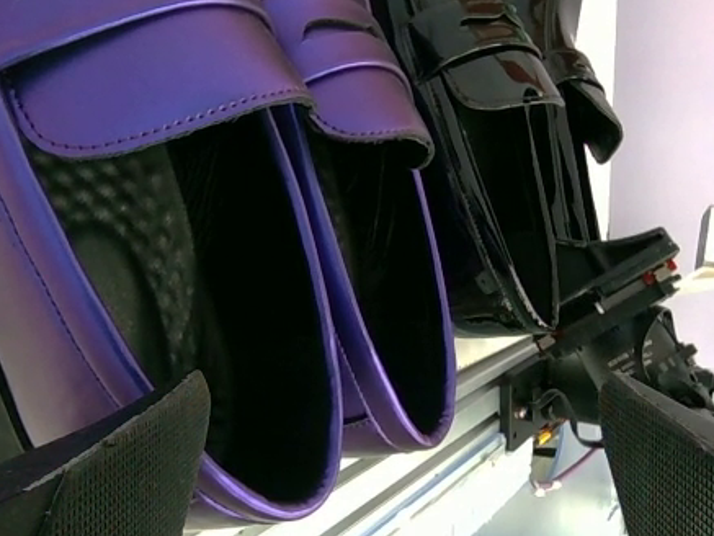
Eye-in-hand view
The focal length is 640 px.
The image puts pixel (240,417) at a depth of 9.0 inches.
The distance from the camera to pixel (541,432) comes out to 23.8 inches.
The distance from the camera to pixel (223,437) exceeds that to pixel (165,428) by 4.1 inches.
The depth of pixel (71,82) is 6.0 inches.
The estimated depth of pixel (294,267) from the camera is 8.0 inches.
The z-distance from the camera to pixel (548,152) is 14.2 inches.
